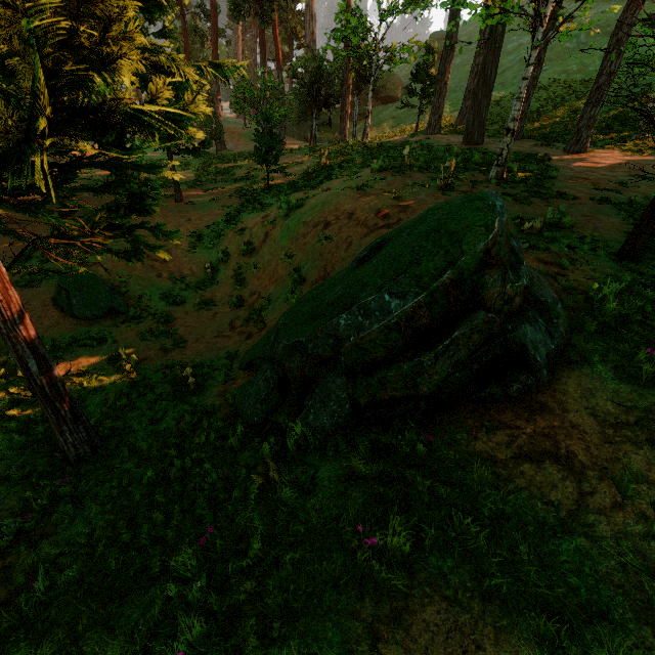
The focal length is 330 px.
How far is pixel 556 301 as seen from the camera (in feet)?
15.0

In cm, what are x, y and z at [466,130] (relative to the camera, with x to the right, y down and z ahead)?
(715, -1015, 1688)

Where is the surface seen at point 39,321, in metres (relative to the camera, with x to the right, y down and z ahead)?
(-8.65, -0.17, 9.83)

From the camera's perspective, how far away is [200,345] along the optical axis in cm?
989

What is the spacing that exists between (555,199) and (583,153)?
8.01 metres

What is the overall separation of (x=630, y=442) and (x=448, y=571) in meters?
2.26

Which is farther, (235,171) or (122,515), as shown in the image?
(235,171)

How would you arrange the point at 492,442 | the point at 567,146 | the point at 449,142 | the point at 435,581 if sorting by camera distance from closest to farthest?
the point at 435,581 < the point at 492,442 < the point at 567,146 < the point at 449,142

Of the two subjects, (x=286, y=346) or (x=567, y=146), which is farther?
(x=567, y=146)

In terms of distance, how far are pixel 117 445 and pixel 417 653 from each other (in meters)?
6.61

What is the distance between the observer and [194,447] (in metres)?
6.10

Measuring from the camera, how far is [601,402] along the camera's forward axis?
12.0 ft

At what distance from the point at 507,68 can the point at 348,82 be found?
19.6 meters

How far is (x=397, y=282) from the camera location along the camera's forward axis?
3.45 m

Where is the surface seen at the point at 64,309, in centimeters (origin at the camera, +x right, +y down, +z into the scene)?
(-818, -56, 1021)

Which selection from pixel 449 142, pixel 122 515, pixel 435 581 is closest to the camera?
pixel 435 581

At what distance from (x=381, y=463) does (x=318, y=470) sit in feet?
2.76

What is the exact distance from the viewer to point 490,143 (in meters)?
17.0

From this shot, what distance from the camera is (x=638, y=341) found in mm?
4270

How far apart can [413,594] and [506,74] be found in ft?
149

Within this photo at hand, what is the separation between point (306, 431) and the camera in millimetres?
4246

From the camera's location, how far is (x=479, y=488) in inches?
128

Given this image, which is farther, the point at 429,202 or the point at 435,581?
the point at 429,202
